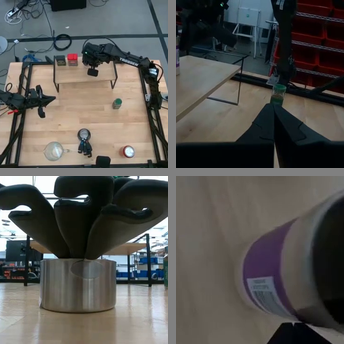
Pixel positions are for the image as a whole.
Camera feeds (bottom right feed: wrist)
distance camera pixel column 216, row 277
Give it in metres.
0.150 metres
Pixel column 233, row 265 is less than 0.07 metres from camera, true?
No
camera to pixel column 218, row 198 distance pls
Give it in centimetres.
15.5 centimetres
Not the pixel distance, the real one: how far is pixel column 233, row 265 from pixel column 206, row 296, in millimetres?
23 millimetres
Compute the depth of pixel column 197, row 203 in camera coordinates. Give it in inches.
5.9 inches
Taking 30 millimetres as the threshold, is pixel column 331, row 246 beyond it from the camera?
Yes
